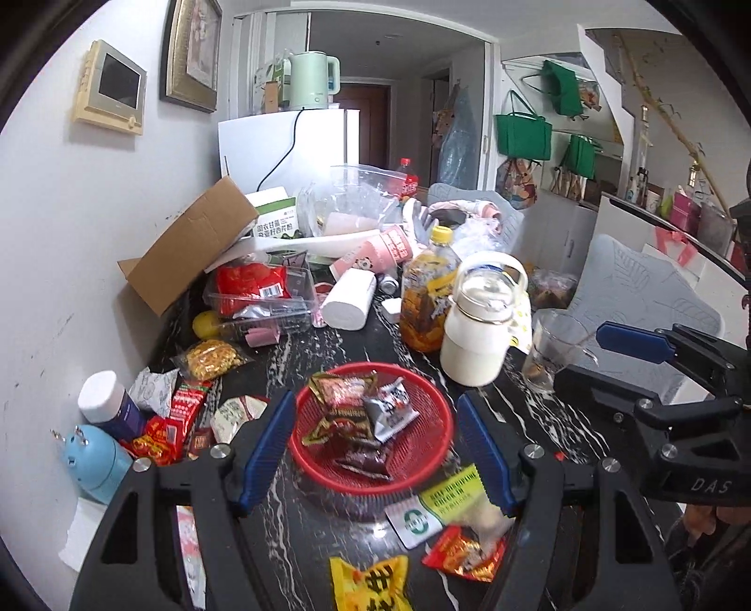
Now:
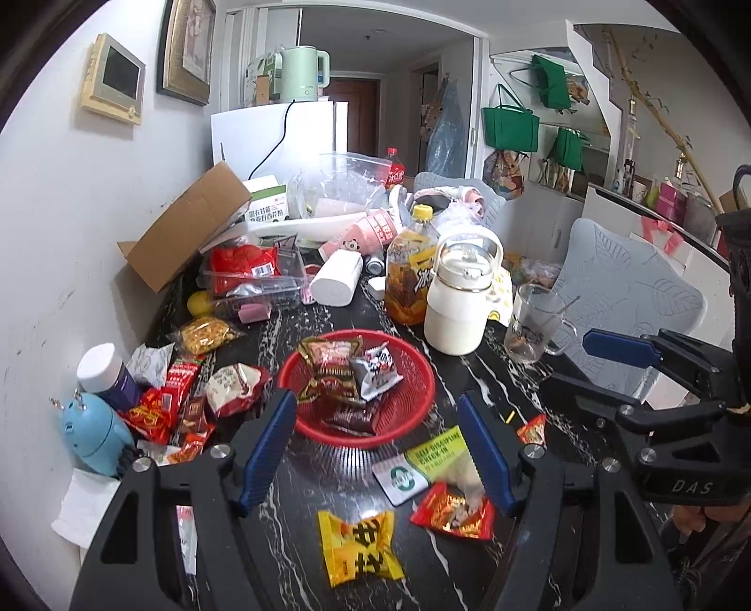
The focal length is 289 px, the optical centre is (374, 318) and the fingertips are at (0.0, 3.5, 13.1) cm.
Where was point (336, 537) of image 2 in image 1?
[348, 583]
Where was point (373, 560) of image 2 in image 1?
[385, 605]
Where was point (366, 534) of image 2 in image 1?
[378, 581]
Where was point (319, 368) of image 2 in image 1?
[332, 409]
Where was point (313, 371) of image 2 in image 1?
[324, 410]
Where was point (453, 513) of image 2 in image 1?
[466, 558]
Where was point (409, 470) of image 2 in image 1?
[423, 513]
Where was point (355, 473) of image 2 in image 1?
[367, 514]
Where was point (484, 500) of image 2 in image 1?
[498, 544]
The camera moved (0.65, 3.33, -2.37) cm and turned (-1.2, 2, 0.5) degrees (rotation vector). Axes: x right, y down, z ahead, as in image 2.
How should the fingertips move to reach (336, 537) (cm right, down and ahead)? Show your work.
Match in image 1: (348, 583)
Lens distortion: too large to triangulate
Depth ≈ 19.7 cm
Right of the camera ≈ -3.3 cm
Down from the camera ≈ 19.0 cm
Offset = (right, down, depth) - fingertips = (-3.3, 19.0, 19.7) - (0.0, 3.5, 13.1) = (-3.3, 15.5, 6.6) cm
Between the fingers? no
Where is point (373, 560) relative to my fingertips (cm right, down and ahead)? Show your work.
Match in image 1: (385, 605)
Lens distortion: too large to triangulate
Depth ≈ 18.0 cm
Right of the camera ≈ 0.0 cm
Down from the camera ≈ 20.4 cm
Offset = (right, down, depth) - fingertips = (0.0, 20.4, 18.0) - (0.0, 3.5, 13.1) = (0.0, 16.9, 4.9) cm
Between the fingers? no
